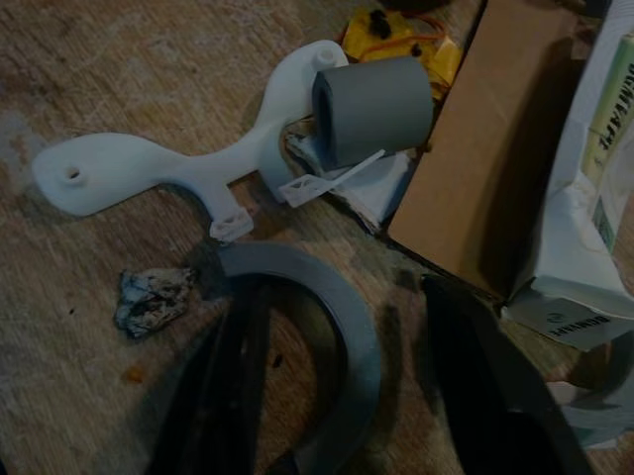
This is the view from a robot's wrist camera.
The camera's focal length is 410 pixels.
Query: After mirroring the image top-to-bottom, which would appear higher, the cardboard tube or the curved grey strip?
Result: The curved grey strip
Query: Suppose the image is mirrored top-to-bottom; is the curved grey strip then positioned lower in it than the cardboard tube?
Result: No
